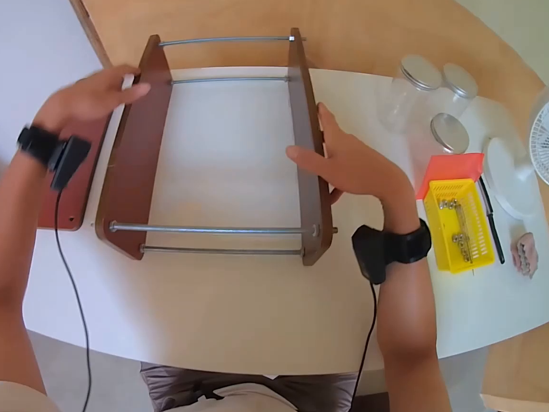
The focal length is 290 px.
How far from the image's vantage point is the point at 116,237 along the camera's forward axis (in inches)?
15.81

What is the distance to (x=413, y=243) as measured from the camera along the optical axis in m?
0.297

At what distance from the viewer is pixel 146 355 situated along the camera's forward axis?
390 mm

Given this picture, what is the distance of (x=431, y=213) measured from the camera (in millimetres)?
460

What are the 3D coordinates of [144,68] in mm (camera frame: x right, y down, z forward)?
(-207, -228, 411)

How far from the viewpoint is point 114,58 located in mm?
914

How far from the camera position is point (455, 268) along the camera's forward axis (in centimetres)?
44.0

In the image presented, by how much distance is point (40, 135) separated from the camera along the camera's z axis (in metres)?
0.235

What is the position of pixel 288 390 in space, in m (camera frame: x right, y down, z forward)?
(0.045, 0.383, 0.525)

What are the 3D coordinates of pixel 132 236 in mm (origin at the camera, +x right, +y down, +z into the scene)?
(-223, 49, 423)

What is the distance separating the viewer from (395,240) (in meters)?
0.304

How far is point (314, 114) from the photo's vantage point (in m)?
0.378
